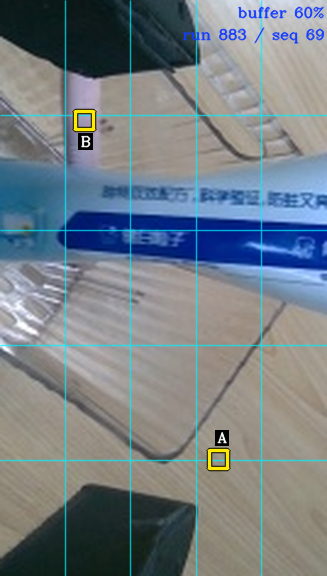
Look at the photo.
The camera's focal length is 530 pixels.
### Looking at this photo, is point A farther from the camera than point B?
Yes

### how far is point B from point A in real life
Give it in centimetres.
They're about 21.5cm apart.

